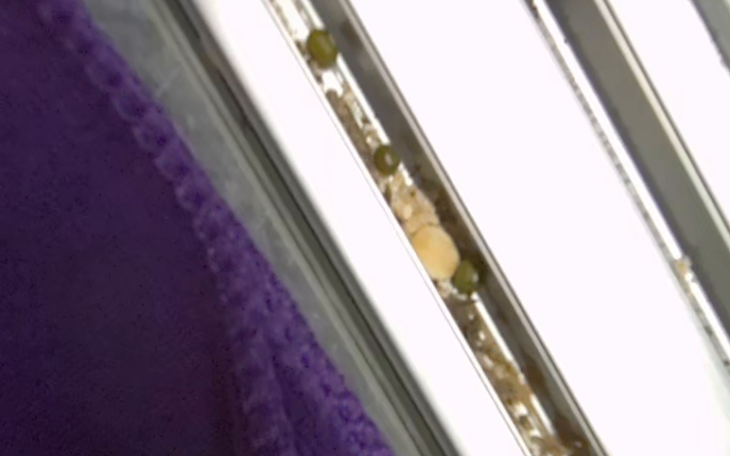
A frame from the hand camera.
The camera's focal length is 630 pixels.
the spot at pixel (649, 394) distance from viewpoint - 0.095 meters
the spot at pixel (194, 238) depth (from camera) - 0.094 meters
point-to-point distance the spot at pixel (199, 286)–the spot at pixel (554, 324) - 0.053 meters
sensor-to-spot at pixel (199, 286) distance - 0.094 meters
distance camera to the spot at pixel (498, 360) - 0.096 meters
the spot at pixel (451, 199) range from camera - 0.096 meters
